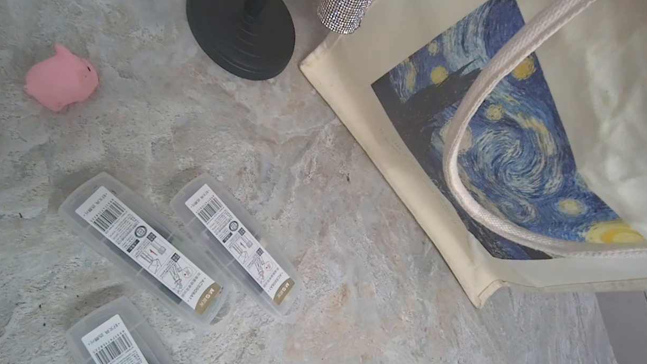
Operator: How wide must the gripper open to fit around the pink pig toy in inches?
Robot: I'd estimate 1.6 inches.
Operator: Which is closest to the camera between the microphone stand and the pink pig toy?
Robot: The pink pig toy is nearer.
